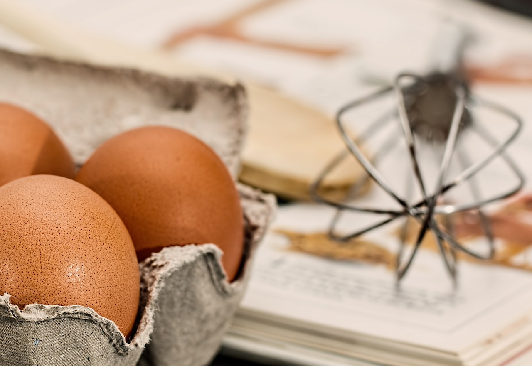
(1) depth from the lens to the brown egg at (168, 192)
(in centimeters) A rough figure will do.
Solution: 25 centimeters
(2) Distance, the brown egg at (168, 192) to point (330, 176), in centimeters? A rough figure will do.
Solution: 13 centimeters
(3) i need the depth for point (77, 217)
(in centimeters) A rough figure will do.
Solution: 23 centimeters
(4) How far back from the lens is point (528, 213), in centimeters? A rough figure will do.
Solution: 37 centimeters
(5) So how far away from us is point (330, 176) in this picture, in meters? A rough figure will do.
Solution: 0.37 meters
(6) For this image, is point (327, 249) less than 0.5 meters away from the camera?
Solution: yes
